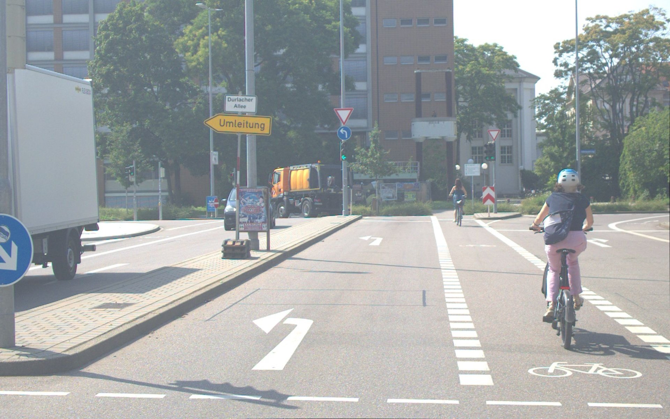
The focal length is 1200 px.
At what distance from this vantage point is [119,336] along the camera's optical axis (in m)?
10.9

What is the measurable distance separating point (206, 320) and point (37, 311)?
2.26 m

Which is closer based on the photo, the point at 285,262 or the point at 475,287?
the point at 475,287

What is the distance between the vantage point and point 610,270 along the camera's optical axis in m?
21.3

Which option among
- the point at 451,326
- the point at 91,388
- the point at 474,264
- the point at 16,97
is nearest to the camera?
the point at 91,388

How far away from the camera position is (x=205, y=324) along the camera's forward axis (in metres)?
12.9

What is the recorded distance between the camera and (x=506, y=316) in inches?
544

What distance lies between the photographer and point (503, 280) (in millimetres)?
19136

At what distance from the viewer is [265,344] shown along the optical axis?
11.4 meters

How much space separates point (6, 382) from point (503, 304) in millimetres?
7571

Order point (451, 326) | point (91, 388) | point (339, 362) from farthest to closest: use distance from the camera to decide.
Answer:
point (451, 326), point (339, 362), point (91, 388)

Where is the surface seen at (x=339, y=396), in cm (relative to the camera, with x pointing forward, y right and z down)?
(863, 5, 137)

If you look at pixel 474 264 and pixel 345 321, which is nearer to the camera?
pixel 345 321

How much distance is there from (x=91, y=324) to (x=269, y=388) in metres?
3.34

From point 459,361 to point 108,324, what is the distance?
360cm

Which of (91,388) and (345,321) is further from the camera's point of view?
(345,321)

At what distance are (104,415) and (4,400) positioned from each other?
99 cm

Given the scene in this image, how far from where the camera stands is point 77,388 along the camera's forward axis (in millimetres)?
8914

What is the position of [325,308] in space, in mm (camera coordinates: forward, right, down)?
(14214, -88, 1221)

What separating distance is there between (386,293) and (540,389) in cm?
750

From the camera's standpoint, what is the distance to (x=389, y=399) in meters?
8.61

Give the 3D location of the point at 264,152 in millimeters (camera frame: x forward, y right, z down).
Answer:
(24258, -1389, -1072)

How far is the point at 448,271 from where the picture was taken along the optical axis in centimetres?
2069
